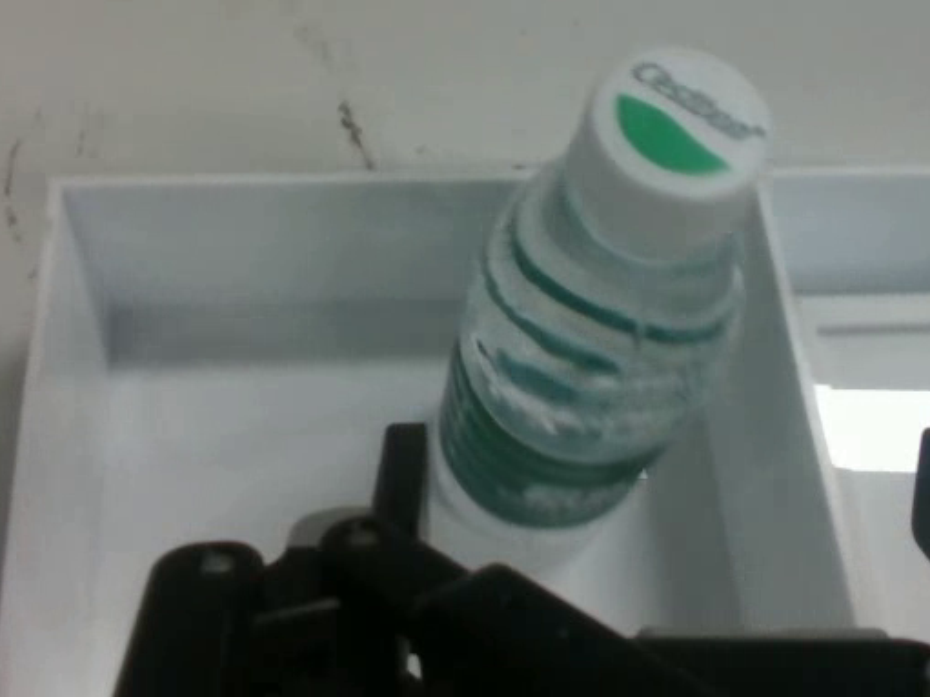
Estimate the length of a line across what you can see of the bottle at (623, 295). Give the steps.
Actual size ≈ 5.9 cm
Opposite edges: (486, 247), (731, 333)
Size in the image = √((731 − 486)² + (333 − 247)²) = 260 px
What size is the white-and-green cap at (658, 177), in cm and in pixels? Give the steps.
Actual size ≈ 4.1 cm
Opposite edges: (625, 254), (711, 57)
Size in the image = √((711 − 625)² + (254 − 57)²) = 215 px
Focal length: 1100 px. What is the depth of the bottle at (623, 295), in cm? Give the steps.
Depth = focal length × actual size ÷ size in the image = 1100 × 5.9 ÷ 260 = 25.0 cm
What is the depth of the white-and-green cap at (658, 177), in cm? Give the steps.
Depth = focal length × actual size ÷ size in the image = 1100 × 4.1 ÷ 215 = 21.0 cm
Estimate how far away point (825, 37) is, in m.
0.451
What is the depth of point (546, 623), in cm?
10.6
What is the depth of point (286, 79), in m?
0.411
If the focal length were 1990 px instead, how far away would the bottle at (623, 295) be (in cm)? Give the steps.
Depth = focal length × actual size ÷ size in the image = 1990 × 5.9 ÷ 260 = 45.2 cm
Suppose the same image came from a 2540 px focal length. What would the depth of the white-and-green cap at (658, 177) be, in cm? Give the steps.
Depth = focal length × actual size ÷ size in the image = 2540 × 4.1 ÷ 215 = 48.4 cm
